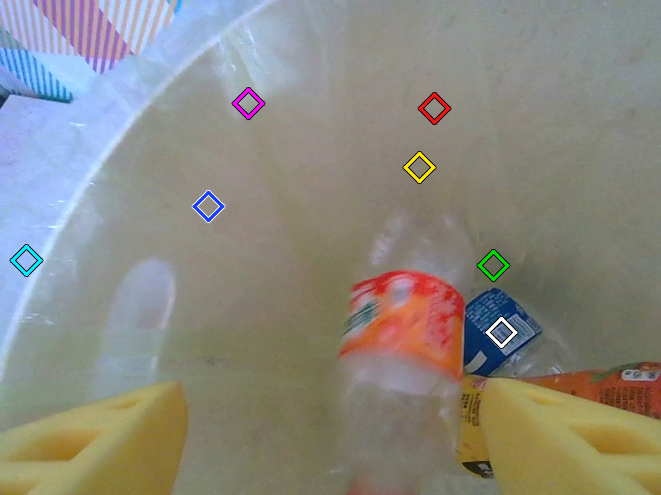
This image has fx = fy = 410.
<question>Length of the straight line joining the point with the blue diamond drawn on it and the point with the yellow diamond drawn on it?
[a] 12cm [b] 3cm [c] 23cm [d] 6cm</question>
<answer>a</answer>
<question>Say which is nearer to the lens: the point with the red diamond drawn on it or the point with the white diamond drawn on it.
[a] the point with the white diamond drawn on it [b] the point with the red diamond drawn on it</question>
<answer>b</answer>
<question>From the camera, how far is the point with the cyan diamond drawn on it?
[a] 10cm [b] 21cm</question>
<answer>a</answer>
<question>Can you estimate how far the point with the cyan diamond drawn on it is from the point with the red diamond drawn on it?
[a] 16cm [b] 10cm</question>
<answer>a</answer>
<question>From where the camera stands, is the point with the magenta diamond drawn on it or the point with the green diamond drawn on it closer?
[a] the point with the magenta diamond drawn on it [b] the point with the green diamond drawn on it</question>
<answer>a</answer>
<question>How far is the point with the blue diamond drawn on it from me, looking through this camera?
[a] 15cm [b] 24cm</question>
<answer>a</answer>
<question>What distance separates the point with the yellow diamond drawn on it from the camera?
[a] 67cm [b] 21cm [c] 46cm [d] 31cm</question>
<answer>b</answer>
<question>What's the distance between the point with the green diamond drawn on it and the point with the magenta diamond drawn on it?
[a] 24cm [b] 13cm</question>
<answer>a</answer>
